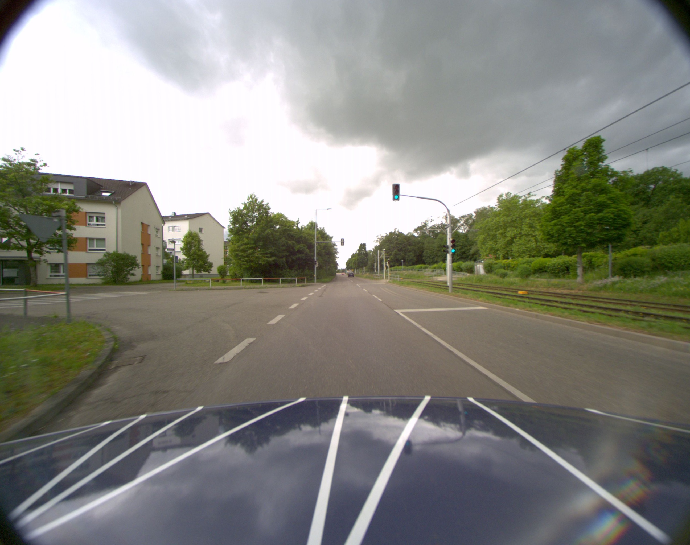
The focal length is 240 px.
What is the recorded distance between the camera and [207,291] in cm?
1984

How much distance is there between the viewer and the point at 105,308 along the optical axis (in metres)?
11.7

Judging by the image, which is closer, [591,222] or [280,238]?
[591,222]

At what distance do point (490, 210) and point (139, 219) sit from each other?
7624cm

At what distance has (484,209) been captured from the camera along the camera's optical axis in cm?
6512

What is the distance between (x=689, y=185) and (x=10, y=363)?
104732mm

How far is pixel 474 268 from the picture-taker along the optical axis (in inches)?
1643

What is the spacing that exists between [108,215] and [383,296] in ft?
101

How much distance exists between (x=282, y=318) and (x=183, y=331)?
3.01 meters

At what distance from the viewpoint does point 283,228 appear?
3345 cm

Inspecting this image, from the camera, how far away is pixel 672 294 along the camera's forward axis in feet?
37.2

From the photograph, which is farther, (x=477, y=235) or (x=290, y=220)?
(x=477, y=235)

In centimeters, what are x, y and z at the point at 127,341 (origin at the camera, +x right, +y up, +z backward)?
(-573, -173, -634)

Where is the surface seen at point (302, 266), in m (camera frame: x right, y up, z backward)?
(-7.42, 1.41, -40.44)

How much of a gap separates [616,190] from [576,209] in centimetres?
278

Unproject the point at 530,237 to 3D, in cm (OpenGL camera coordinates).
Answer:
(4048, 833, -5332)

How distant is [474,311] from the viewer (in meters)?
9.28

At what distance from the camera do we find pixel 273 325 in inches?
304

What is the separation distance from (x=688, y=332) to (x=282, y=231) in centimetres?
3359

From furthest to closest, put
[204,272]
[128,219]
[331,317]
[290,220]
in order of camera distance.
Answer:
[204,272] → [290,220] → [128,219] → [331,317]

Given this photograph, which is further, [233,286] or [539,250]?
[539,250]

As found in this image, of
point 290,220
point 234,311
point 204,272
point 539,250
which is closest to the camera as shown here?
point 234,311

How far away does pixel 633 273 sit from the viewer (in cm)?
1675
